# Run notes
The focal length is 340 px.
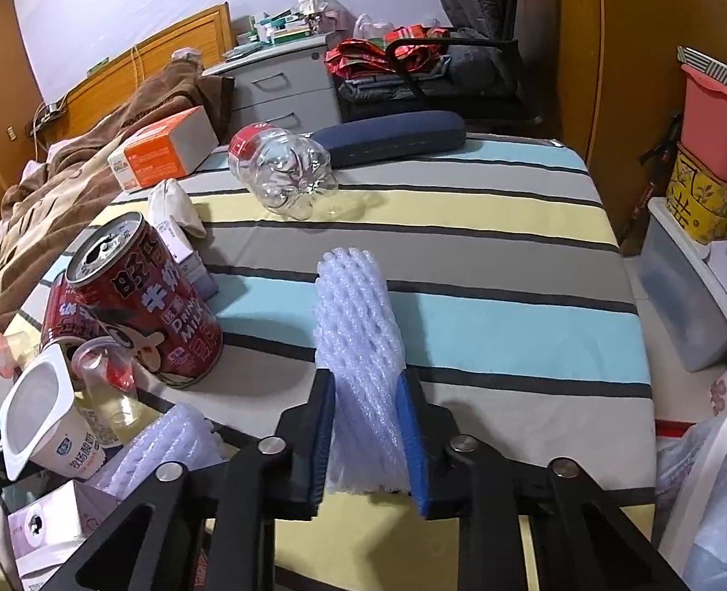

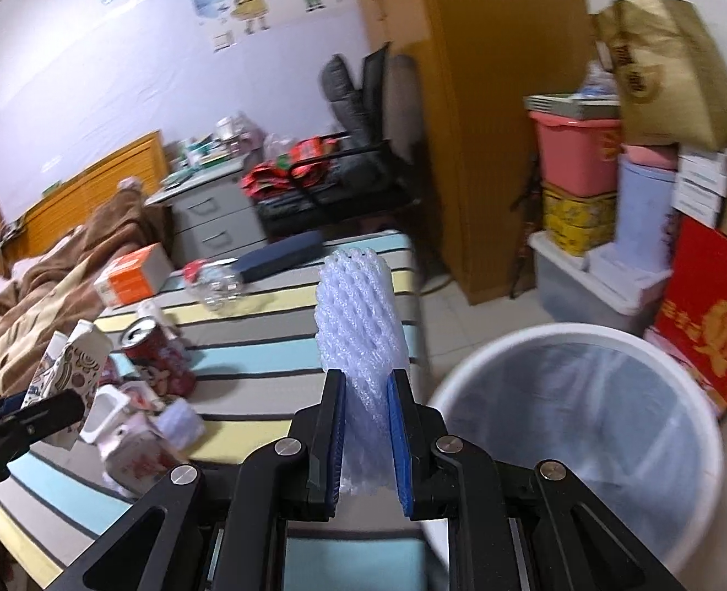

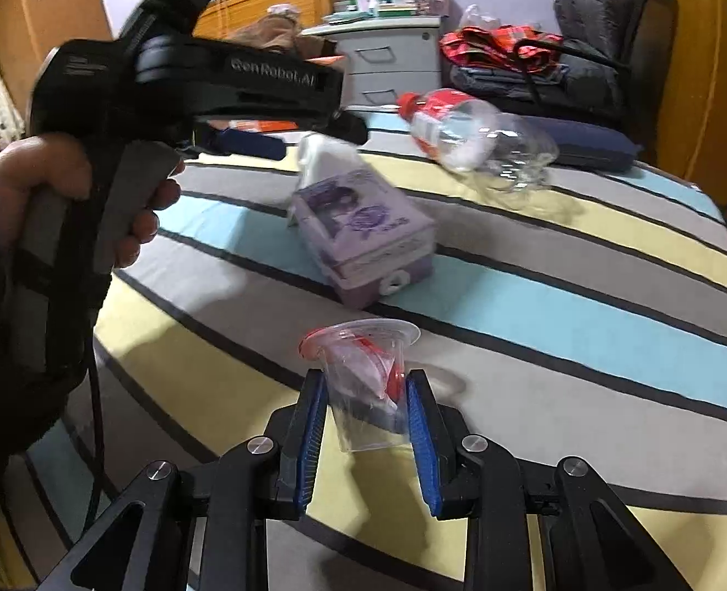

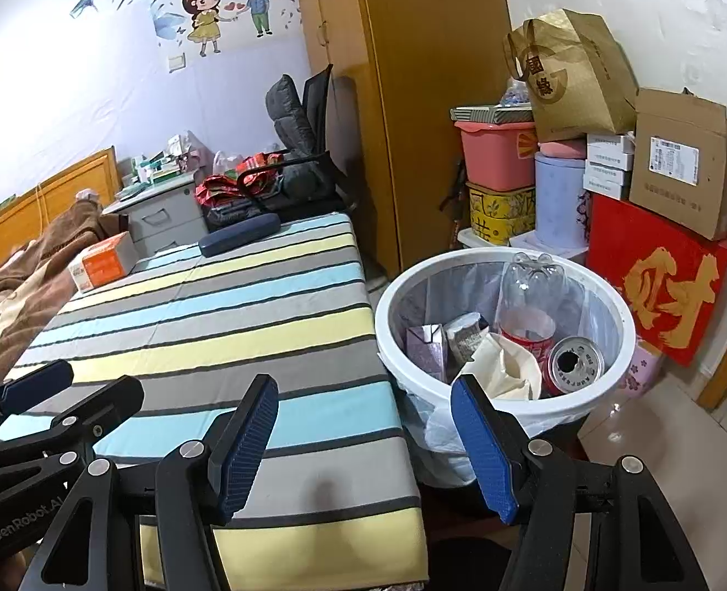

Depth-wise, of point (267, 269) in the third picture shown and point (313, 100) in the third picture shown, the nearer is point (313, 100) in the third picture shown.
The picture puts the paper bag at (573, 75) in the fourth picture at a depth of 51.8 cm.
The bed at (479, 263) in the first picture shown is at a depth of 18.7 cm.
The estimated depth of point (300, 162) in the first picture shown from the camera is 21.0 cm.
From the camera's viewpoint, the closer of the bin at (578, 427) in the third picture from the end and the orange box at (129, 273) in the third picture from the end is the bin.
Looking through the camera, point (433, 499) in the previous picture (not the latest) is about 6.6 cm away.
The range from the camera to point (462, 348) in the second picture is 97.5 cm.
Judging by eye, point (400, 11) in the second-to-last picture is 78.8 cm from the camera.
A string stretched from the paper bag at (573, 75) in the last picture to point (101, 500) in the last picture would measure 87.6 cm.
